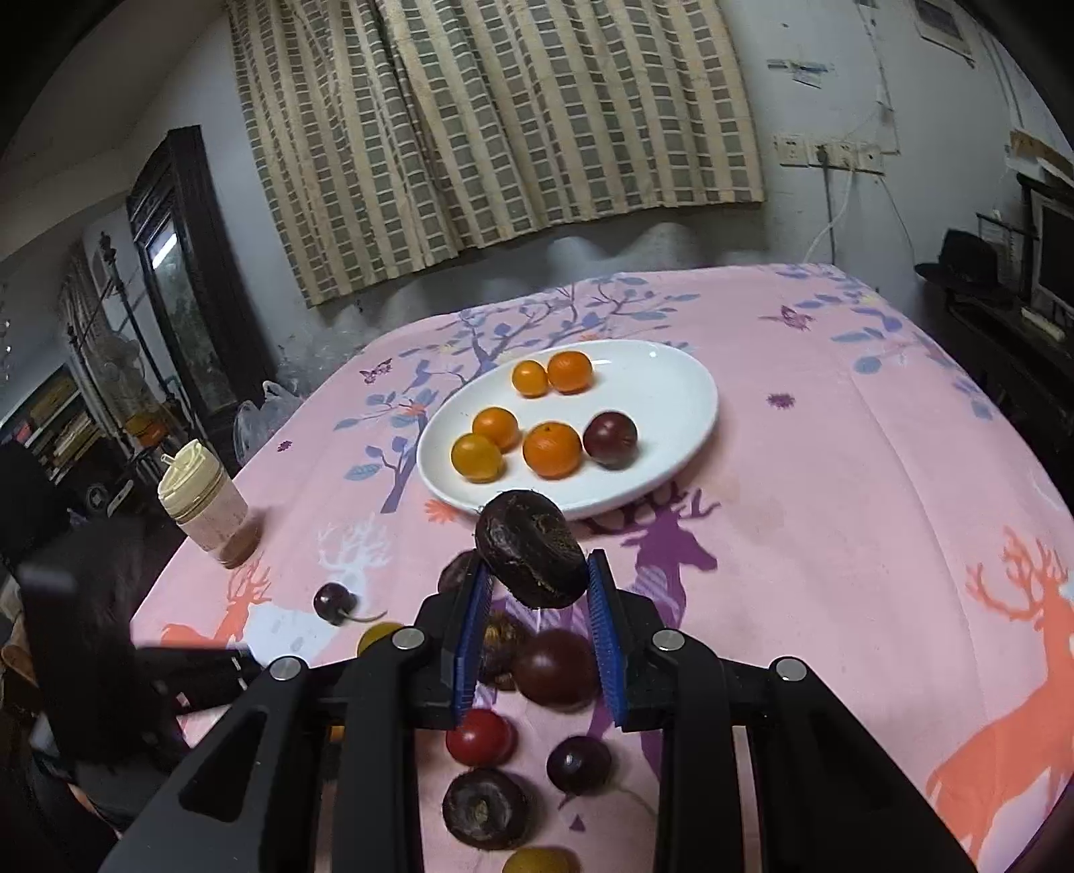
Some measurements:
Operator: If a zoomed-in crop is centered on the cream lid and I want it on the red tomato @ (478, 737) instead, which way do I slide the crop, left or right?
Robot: Right.
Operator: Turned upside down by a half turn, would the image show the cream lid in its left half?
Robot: No.
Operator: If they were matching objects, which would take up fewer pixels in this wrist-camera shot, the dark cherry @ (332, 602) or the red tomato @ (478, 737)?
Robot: The dark cherry.
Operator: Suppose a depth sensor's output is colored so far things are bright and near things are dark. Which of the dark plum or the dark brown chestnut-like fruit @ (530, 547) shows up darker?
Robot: The dark brown chestnut-like fruit.
